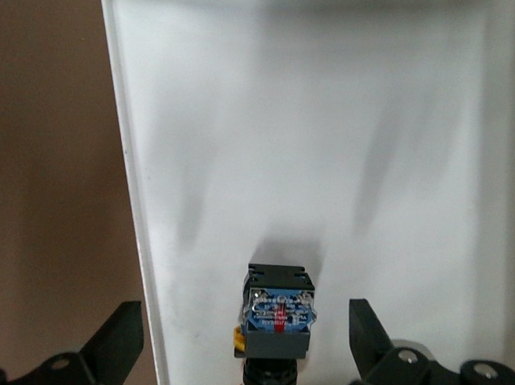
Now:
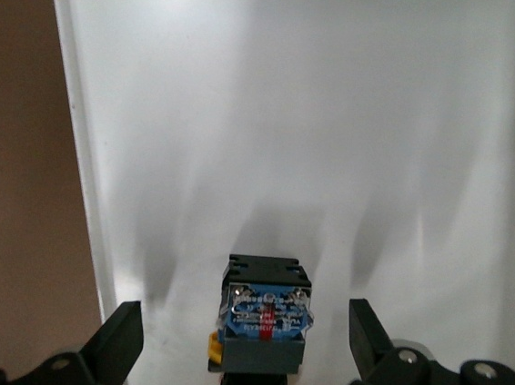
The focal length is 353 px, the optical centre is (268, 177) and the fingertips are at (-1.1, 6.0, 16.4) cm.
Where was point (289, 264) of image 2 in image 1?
[297, 271]
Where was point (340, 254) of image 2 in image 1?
[338, 261]
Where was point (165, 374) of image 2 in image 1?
[198, 360]
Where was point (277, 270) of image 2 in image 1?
[287, 276]
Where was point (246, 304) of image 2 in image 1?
[264, 304]
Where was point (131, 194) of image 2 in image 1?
[170, 218]
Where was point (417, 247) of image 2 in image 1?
[401, 251]
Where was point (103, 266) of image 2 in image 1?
[148, 275]
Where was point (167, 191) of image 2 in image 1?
[198, 214]
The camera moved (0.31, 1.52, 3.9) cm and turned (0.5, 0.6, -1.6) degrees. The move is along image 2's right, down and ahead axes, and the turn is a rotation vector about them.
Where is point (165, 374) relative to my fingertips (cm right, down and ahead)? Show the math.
Same point in image 1: (198, 360)
Lens distortion: small
With the camera's turn undone = (198, 360) rotated by (-0.5, -0.6, 1.6) degrees = (189, 362)
Parallax in x = 189 - 165 = 24 px
Pixels from centre = 189 - 268 = -79 px
Depth = (focal length * move right - pixels from centre * move ahead) / parallax = (353 * 0.31 - (-79) * 3.9) / 24 = (109.43 - (-308.1)) / 24 = 417.53 / 24 = 17.4 cm
Right of the camera: about -5.2 cm
Down from the camera: about 9.8 cm
From the fingertips = (right, down, depth) - fingertips = (-5.2, 9.8, 17.4) - (-1.1, 6.0, 16.4) = (-4.1, 3.8, 1.0) cm
Between the fingers? no
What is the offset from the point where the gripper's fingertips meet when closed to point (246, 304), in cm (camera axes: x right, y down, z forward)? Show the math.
Same point in image 1: (264, 304)
Lens distortion: small, but there's too little parallax to triangulate reliably
Depth by eye: about 13.4 cm
Right of the camera = (x - centre x) * depth / focal length = (246 - 268) * 13.4 / 353 = -0.8 cm
Down from the camera = (y - centre y) * depth / focal length = (304 - 177) * 13.4 / 353 = 4.8 cm
From the fingertips = (right, down, depth) - fingertips = (-0.8, 4.8, 13.4) - (-1.1, 6.0, 16.4) = (0.3, -1.2, -3.0) cm
Between the fingers? maybe
